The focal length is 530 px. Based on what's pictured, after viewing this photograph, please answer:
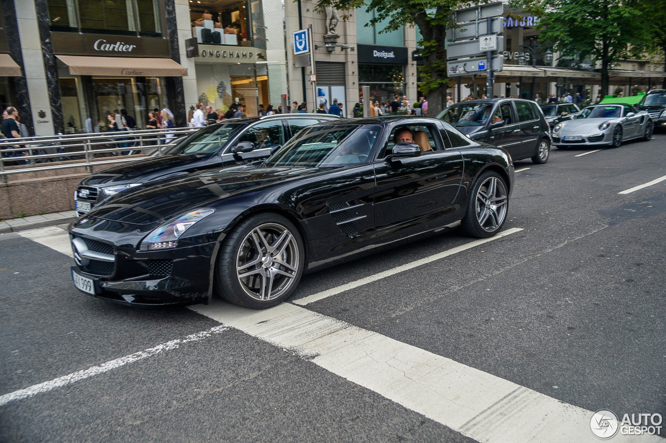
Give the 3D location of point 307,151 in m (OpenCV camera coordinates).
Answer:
(-0.27, -0.72, 5.46)

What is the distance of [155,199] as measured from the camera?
4488 millimetres

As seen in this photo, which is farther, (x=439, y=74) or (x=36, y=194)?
(x=439, y=74)

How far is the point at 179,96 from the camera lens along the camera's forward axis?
20672 millimetres

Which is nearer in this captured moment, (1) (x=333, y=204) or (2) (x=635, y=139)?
(1) (x=333, y=204)

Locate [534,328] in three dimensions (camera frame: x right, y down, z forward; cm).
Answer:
(146, 78, 382)

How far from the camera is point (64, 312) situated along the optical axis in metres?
4.50

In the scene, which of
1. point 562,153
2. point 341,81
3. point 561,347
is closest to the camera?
point 561,347

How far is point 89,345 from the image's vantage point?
3787 mm

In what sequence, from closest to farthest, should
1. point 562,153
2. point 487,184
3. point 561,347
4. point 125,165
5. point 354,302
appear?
point 561,347 → point 354,302 → point 487,184 → point 125,165 → point 562,153

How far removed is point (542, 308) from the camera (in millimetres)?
4188

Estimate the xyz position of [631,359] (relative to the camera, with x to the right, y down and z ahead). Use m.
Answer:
(1.87, 0.87, 3.31)

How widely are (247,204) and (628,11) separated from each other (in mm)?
28139

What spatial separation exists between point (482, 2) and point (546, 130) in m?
5.77

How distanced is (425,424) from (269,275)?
1979 mm

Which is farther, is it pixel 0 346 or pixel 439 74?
pixel 439 74

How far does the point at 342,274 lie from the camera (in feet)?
17.2

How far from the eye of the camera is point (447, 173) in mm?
5777

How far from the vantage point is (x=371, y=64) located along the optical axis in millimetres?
29266

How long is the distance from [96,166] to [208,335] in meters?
8.26

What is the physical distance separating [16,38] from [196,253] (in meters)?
16.8

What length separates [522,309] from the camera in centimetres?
417

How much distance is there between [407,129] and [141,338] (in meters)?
3.38
